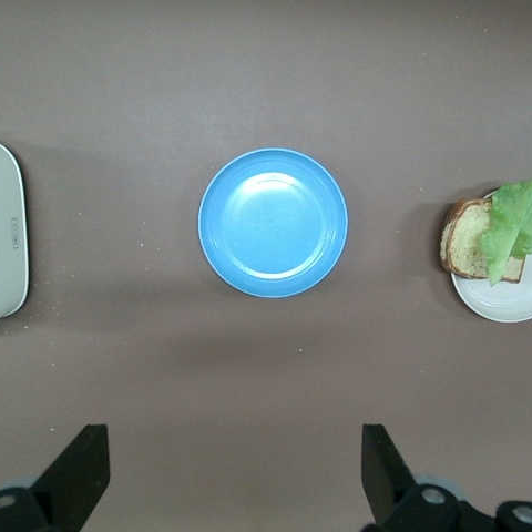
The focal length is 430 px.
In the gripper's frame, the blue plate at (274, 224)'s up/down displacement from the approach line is 88 mm up.
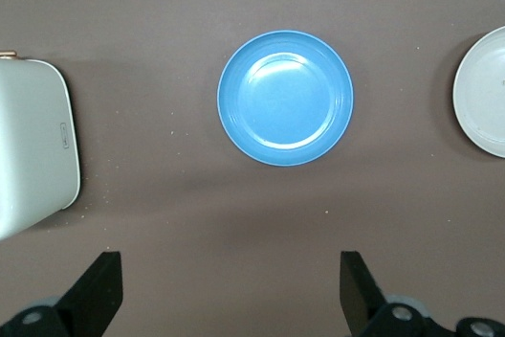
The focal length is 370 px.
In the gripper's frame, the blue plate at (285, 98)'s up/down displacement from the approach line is 59 mm up.
